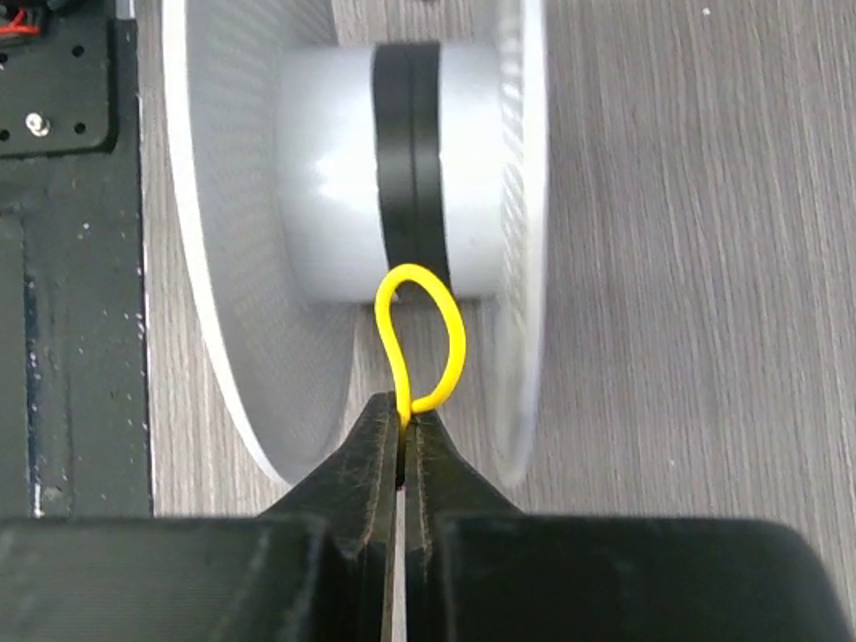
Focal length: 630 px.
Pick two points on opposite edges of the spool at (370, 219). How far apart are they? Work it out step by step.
Actual size ≈ 6.7 cm
Edge pixels: (180, 219), (544, 219)
Apparent size = 544 − 180 = 364 px
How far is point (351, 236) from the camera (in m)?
0.172
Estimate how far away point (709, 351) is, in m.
0.293
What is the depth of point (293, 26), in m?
0.180
